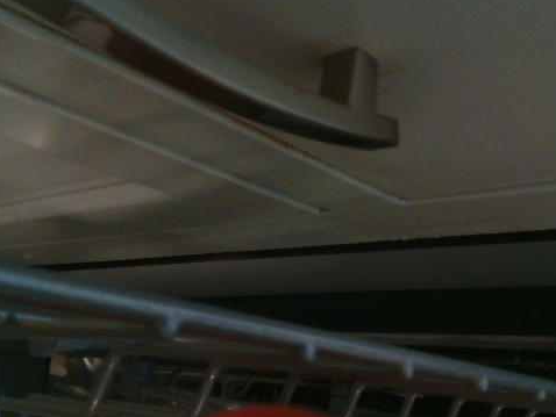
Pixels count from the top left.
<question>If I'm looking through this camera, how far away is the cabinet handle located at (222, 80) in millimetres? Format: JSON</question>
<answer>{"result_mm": 142}</answer>
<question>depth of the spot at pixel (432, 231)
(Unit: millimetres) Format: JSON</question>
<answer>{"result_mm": 347}</answer>
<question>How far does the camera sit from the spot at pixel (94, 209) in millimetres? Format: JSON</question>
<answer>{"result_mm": 381}</answer>
